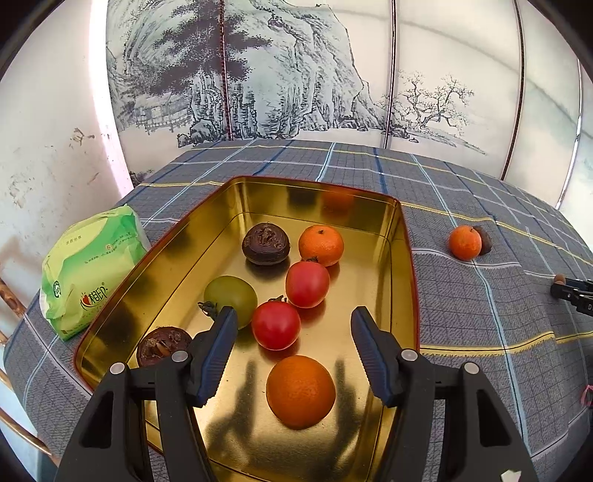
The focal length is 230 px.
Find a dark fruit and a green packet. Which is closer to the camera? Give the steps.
Dark fruit: pixel (266, 245), depth ≈ 18.9 cm
Green packet: pixel (118, 240), depth ≈ 15.1 cm
Compare the depths: 15.1 < 18.9
Closer to the camera: green packet
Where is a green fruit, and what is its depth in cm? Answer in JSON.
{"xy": [233, 291], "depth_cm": 13.9}
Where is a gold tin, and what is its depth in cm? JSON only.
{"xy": [248, 444], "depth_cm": 9.3}
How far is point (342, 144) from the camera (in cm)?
52.3
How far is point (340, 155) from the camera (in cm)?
44.1
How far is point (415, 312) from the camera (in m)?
0.10
